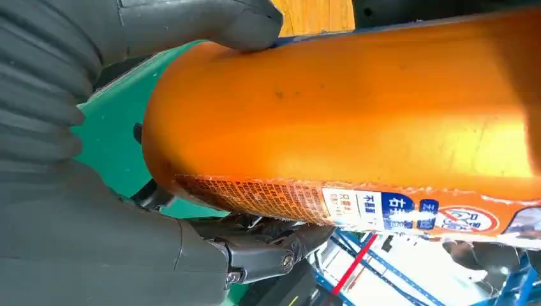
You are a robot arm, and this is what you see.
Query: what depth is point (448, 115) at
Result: Looks like 2.7 in.
